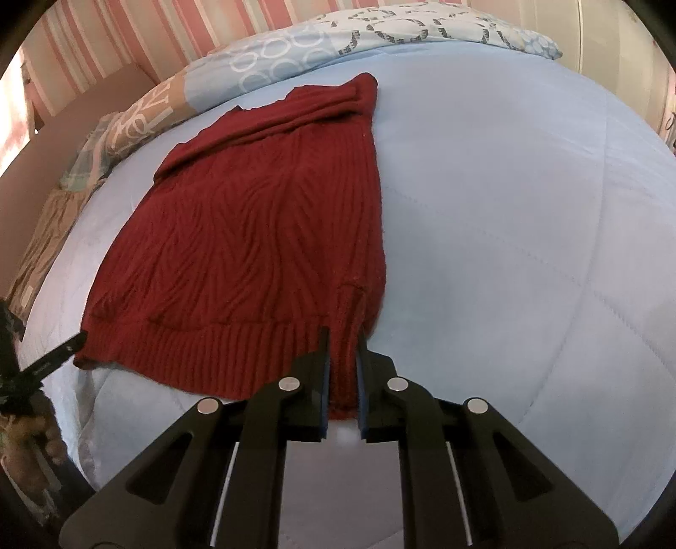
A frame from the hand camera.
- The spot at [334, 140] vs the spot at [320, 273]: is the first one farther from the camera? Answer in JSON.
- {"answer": true}
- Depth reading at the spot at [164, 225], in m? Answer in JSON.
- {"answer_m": 0.26}
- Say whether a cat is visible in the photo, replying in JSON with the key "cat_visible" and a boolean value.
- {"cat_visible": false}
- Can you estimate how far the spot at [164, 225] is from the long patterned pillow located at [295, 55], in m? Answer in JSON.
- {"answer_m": 0.61}
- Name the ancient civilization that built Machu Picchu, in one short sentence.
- The Inca built Machu Picchu.
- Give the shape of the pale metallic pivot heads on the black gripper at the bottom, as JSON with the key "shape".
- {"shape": "round"}
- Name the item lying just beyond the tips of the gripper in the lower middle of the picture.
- a dark red knitted garment
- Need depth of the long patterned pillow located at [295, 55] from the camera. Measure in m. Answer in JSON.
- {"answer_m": 0.53}
